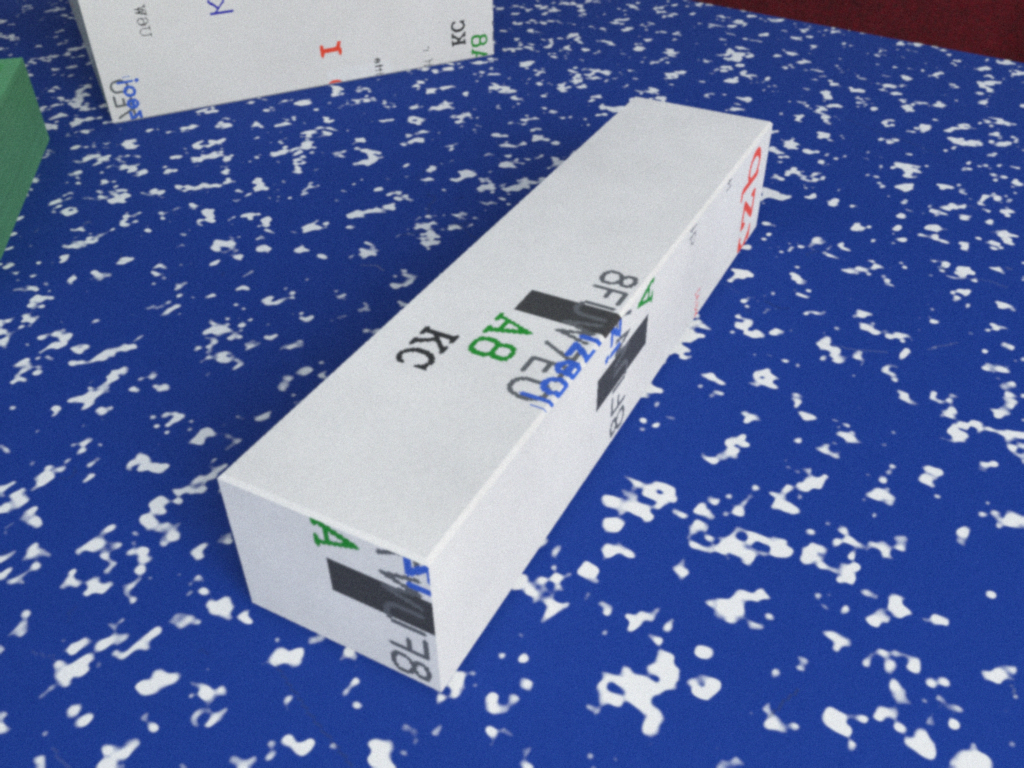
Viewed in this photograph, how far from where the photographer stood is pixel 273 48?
1.219ft

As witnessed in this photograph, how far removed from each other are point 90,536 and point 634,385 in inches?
4.80

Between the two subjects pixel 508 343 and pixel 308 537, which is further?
pixel 508 343

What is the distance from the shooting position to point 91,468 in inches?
8.48

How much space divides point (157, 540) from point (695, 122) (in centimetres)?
18.0

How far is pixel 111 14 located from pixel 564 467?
0.26 metres

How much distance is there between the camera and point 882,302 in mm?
262

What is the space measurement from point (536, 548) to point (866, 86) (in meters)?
0.28

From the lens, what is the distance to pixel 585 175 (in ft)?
0.81

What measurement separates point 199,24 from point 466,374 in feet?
0.79

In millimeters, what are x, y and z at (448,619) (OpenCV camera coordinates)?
(-11, 39, 162)

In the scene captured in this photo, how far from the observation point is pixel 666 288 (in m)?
0.22

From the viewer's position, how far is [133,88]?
0.36m

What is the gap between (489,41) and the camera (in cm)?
40.9

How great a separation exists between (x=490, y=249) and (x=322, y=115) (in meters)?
0.18

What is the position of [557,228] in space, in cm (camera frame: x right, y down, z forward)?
(1.1, -3.7, 22.7)

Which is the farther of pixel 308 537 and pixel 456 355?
pixel 456 355

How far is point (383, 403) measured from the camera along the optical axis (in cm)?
17.8

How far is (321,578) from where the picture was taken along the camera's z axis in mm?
166

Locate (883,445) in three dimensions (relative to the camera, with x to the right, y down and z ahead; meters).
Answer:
(0.084, 0.014, 0.218)

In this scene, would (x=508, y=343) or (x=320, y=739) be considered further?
(x=508, y=343)
